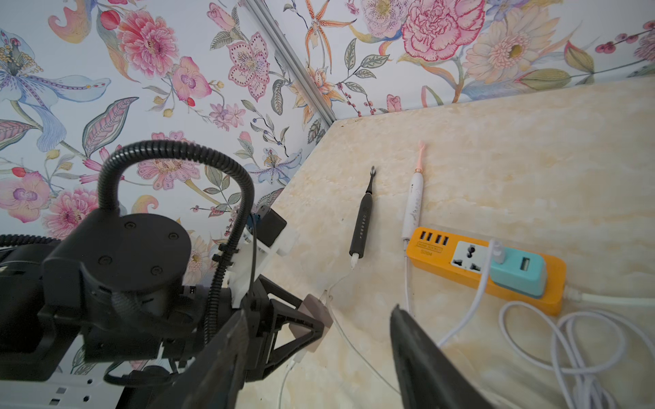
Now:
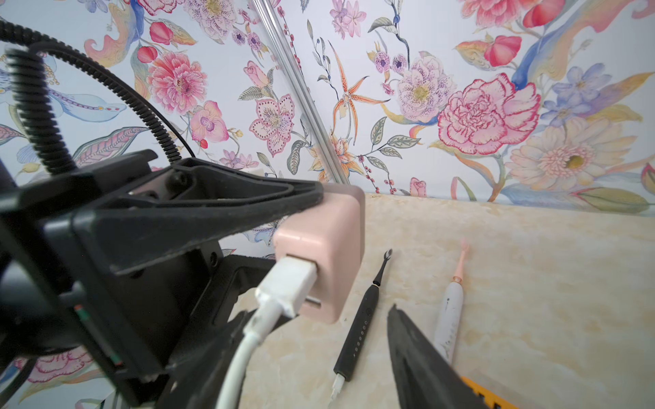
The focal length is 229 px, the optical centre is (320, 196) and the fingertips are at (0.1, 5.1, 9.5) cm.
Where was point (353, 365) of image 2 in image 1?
[363, 244]
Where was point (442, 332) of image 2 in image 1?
[410, 206]
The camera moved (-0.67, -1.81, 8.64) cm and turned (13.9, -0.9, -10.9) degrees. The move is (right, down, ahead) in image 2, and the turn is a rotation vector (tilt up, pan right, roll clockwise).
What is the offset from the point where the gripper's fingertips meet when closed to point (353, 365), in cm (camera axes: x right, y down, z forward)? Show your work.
Same point in image 1: (363, 244)
Lens distortion: small, but non-square pixels can throw off triangulation
Depth by eye ≈ 29.9 cm
Right of the camera ≈ 4.4 cm
Down from the camera ≈ 20.6 cm
Offset = (right, down, depth) - fingertips = (4.4, 20.6, 29.9) - (0.1, 5.1, 9.5) = (4.3, 15.5, 20.4) cm
Is that point where the fingertips would close? no
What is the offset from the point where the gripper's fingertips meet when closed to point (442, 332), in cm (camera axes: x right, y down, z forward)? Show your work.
Same point in image 1: (410, 206)
Lens distortion: small, but non-square pixels can throw off triangulation
Depth by eye ≈ 28.3 cm
Right of the camera ≈ 15.1 cm
Down from the camera ≈ 15.7 cm
Offset = (right, down, depth) - fingertips = (15.1, 15.7, 28.3) - (0.1, 5.1, 9.5) = (15.0, 10.6, 18.8) cm
Is that point where the fingertips would close? no
